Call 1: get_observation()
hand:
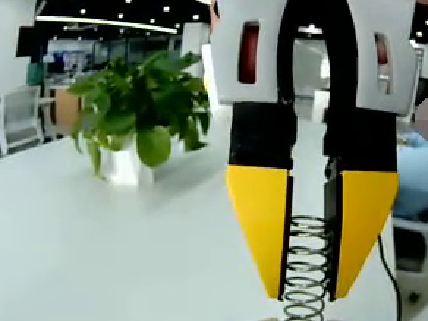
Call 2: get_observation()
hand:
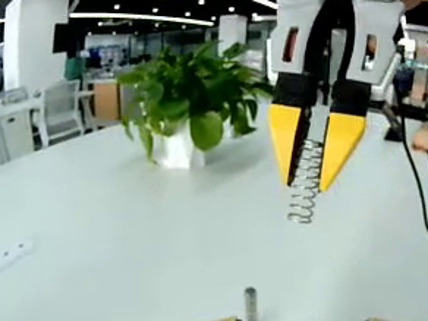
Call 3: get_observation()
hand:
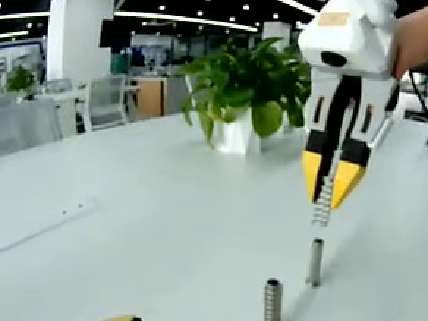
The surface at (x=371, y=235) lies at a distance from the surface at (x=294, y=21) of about 6.360 m.
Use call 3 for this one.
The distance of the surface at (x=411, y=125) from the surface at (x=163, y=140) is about 1.214 m.
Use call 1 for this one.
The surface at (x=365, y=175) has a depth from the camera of 0.094 m.
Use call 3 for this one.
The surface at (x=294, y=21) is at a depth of 5.852 m.
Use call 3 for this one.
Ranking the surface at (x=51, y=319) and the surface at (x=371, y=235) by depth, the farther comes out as the surface at (x=371, y=235).
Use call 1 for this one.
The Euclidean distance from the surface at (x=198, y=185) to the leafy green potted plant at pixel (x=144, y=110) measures 0.217 m.
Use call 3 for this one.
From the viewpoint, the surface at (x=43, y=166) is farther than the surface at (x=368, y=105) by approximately 0.500 m.
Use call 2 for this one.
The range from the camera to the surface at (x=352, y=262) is 0.377 m.
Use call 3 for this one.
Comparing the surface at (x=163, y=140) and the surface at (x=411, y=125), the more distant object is the surface at (x=411, y=125).
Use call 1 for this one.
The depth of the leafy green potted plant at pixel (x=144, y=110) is 0.611 m.
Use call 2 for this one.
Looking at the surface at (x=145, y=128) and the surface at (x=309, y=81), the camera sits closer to the surface at (x=309, y=81).
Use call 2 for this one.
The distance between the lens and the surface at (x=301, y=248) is 0.424 m.
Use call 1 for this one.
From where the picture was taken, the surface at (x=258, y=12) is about 0.104 m away.
